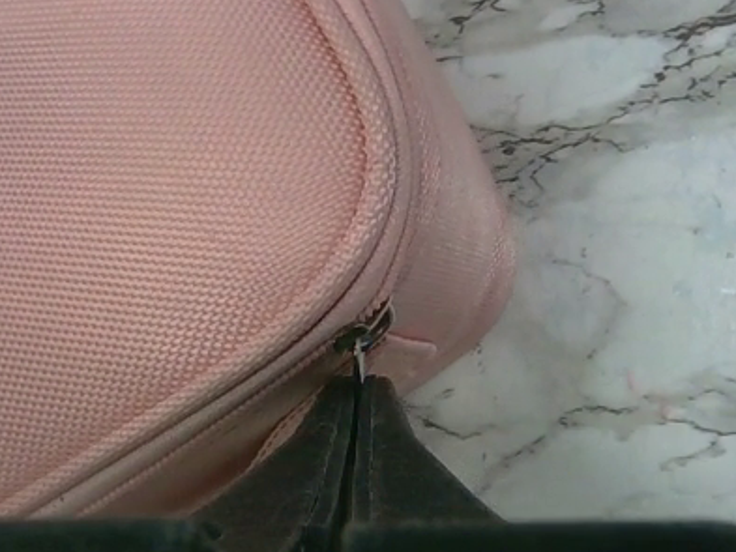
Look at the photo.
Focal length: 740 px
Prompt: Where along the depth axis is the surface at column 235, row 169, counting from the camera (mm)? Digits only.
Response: 129

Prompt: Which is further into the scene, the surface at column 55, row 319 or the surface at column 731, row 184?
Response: surface at column 731, row 184

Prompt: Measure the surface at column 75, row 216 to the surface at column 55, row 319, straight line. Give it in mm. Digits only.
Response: 19

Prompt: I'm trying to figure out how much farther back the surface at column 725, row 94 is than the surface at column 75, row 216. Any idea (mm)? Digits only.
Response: 55

